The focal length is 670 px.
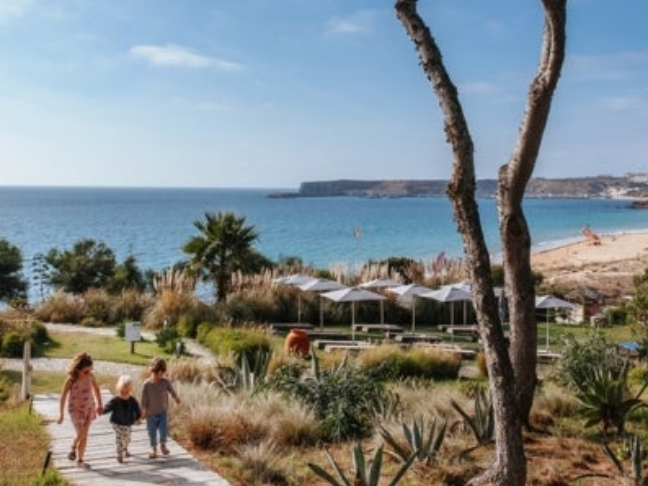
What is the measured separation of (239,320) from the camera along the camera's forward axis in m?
21.8

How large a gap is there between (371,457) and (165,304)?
50.1 feet

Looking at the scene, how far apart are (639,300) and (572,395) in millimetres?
8475

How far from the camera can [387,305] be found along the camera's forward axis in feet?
81.0

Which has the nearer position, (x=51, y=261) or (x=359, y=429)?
(x=359, y=429)

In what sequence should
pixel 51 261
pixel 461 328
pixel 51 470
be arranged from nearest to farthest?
pixel 51 470
pixel 461 328
pixel 51 261

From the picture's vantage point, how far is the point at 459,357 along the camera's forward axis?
1549 centimetres

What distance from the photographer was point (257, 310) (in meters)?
22.7

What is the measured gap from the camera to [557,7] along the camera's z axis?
21.2 ft

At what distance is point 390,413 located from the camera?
824cm

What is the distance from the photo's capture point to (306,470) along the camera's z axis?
6.96 m

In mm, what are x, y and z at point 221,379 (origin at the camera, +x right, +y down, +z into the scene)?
(-1612, 2130, 10767)

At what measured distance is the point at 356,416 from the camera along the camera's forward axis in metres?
8.65

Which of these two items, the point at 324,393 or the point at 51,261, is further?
the point at 51,261

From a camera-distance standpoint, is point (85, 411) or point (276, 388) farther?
point (276, 388)

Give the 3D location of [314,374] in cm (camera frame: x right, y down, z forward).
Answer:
(-13, 183, 955)

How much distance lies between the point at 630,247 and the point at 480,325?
233 ft

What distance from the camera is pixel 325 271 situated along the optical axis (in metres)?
27.4

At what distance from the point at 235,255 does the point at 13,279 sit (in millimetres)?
14607

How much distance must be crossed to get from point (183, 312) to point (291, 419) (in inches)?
542

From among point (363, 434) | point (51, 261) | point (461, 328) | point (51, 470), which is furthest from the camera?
point (51, 261)

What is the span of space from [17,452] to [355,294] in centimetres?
1415

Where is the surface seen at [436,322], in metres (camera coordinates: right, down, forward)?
(4.13, 2.85, 24.54)
